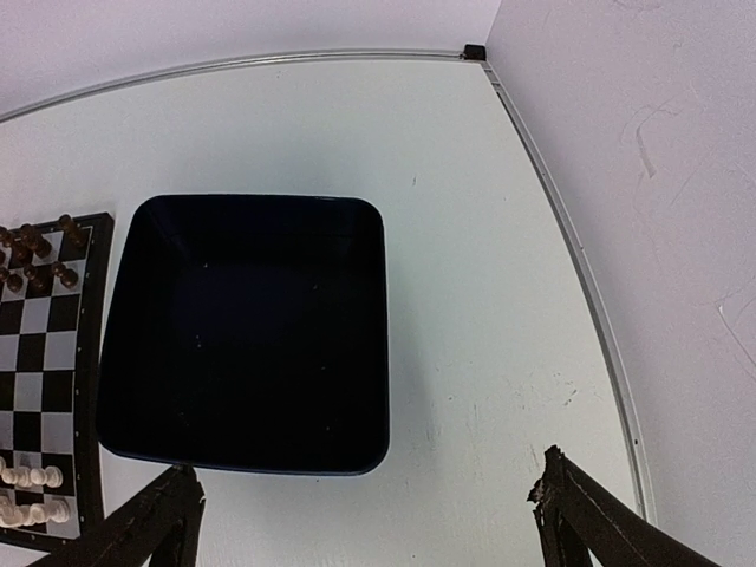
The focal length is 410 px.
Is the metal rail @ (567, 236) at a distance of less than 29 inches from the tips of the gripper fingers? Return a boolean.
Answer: True
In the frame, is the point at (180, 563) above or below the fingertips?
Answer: Below
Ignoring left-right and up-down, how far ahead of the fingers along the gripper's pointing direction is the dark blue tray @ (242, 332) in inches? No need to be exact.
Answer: 7
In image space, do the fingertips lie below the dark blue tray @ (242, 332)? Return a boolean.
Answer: True
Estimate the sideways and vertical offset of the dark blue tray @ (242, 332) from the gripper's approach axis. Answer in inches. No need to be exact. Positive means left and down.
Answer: 4, 3
